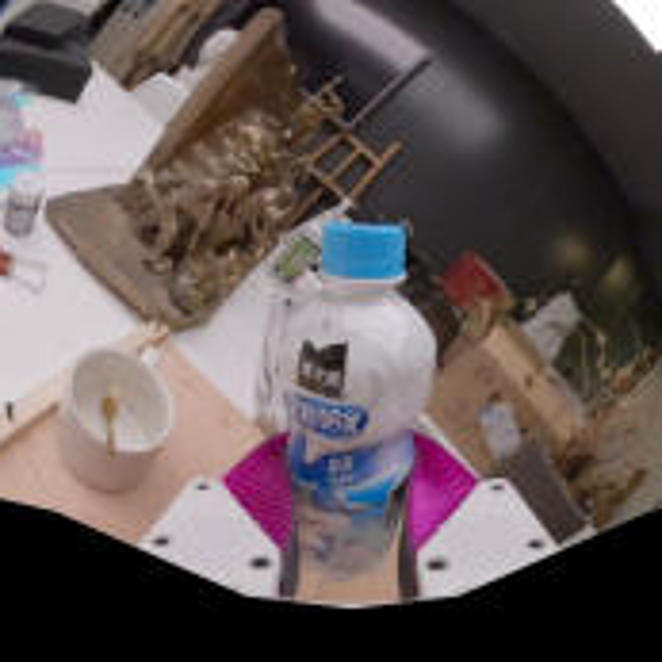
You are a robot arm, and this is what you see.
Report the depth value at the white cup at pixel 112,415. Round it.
23 centimeters
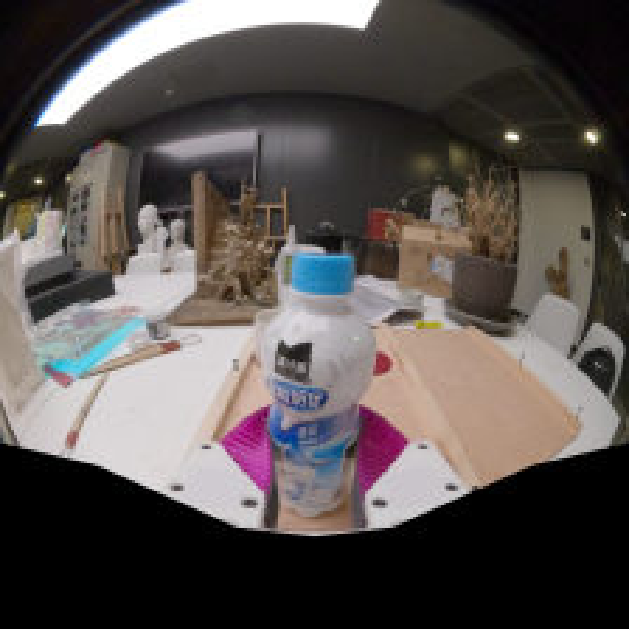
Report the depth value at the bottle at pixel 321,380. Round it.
9 centimeters
